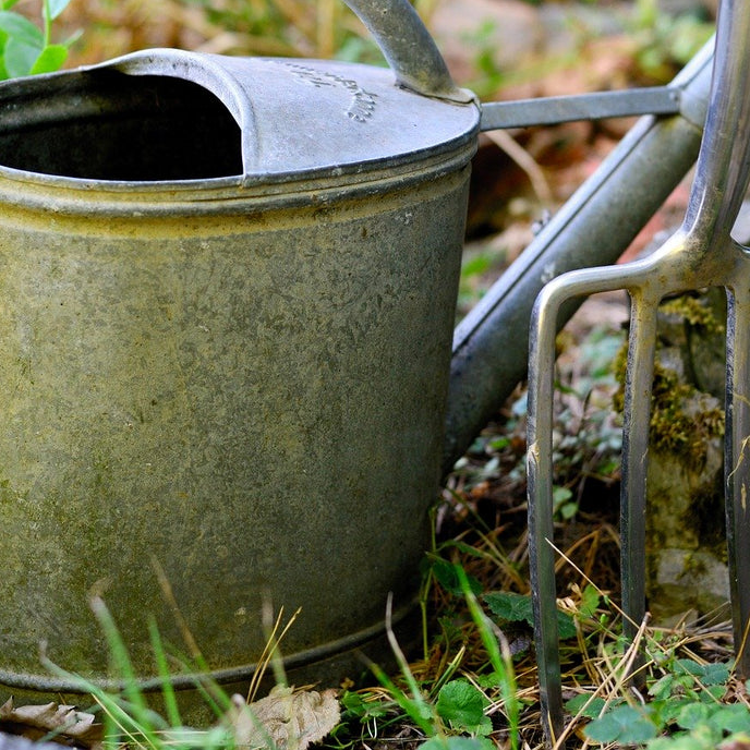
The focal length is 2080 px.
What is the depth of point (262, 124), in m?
0.950
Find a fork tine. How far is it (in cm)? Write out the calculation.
Location: (739, 462)
Edges: (742, 266), (742, 675)
Span in pixels = 675 - 266 = 409 px
True span ≈ 20.0 cm
Distance from the camera = focal length · true span / span in pixels = 2080 · 20.0 / 409 = 101.7 cm
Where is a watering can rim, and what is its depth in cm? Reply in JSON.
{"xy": [255, 107], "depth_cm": 96.1}
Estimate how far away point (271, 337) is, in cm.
95.0
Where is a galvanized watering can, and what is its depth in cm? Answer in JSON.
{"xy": [150, 327], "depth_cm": 93.4}
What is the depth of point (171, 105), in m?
1.109
